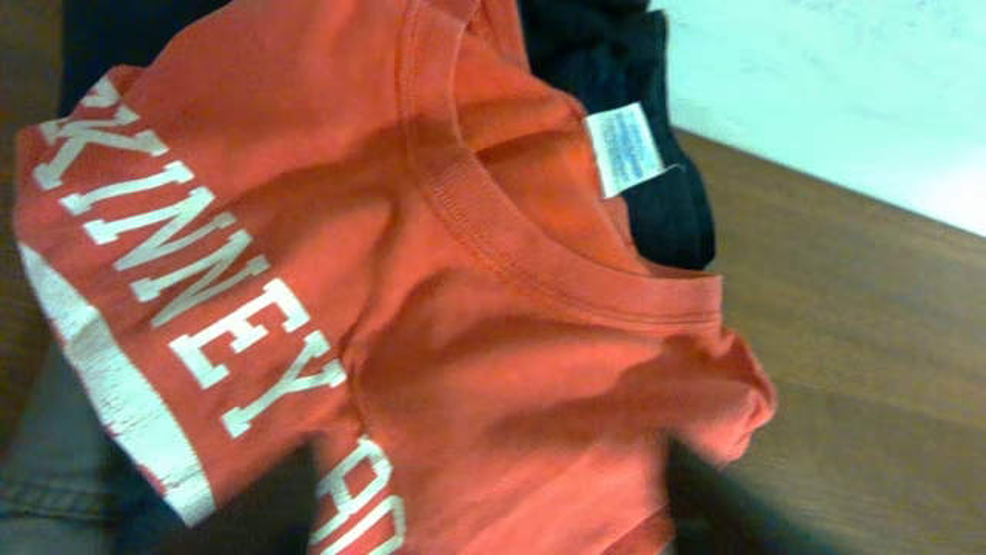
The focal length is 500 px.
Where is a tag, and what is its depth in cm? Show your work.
Position in the image: (627, 156)
Opposite edges: (611, 111), (635, 184)
Span in pixels = √((635 − 611)² + (184 − 111)²) = 77 px
Physical span ≈ 3.3 cm
Depth = focal length × physical span / span in pixels = 500 × 3.3 / 77 = 21.4 cm
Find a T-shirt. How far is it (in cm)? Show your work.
Position in the image: (333, 267)
Opposite edges: (143, 473), (593, 168)
Span in pixels = √((593 − 143)² + (473 − 168)²) = 544 px
Physical span ≈ 19.4 cm
Depth = focal length × physical span / span in pixels = 500 × 19.4 / 544 = 17.8 cm
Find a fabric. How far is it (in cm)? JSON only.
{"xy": [596, 40], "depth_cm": 23.4}
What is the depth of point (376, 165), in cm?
19.6
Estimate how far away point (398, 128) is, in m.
0.20
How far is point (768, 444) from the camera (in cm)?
31.7
